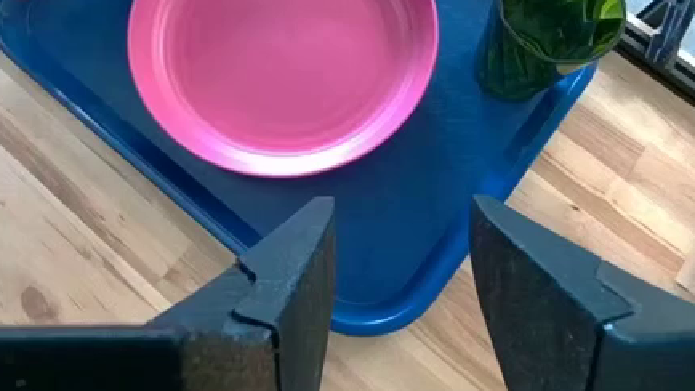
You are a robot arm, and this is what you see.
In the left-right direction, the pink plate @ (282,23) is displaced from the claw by 3 inches to the left.
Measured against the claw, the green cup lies right.
